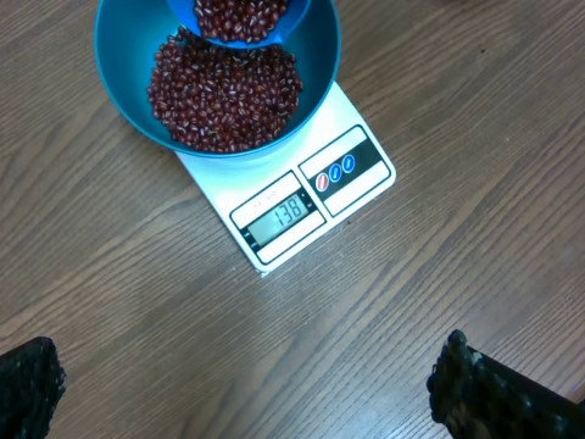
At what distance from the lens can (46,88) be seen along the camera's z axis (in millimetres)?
346

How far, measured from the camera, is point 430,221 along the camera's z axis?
0.38 m

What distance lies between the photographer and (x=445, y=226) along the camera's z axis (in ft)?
1.26

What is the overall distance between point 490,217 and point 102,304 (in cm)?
36.6

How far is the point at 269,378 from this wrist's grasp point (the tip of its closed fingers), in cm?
27.6

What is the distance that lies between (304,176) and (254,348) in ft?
0.52

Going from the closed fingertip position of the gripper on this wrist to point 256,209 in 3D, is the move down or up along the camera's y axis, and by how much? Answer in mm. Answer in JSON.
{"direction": "up", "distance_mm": 43}

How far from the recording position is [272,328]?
35.4 cm

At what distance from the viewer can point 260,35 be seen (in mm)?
231

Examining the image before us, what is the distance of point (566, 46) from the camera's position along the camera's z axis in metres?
0.42

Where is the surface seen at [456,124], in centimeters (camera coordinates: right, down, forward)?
(15.6, -9.1, 39.5)

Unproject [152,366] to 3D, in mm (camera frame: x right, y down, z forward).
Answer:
(-123, 129, 336)

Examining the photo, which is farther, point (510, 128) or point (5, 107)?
point (510, 128)

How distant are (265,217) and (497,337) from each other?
242 mm

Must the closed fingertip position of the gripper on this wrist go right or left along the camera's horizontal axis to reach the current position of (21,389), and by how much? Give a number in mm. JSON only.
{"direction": "left", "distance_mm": 46}

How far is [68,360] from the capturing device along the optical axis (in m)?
0.33

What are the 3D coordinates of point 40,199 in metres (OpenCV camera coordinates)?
(-0.227, -0.018, 0.336)

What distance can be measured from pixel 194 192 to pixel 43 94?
0.552 ft

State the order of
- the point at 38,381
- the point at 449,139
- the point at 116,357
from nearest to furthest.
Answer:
the point at 38,381, the point at 116,357, the point at 449,139

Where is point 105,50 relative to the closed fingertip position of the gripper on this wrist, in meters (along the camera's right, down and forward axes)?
(-0.120, -0.151, 0.168)

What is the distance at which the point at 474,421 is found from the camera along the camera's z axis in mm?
88

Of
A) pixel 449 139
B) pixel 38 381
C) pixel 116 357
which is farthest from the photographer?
pixel 449 139

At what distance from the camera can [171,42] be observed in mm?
319

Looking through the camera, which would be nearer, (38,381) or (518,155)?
(38,381)

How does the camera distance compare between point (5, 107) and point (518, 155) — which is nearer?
point (5, 107)

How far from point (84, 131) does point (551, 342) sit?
474mm

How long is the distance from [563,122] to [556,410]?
1.398 ft
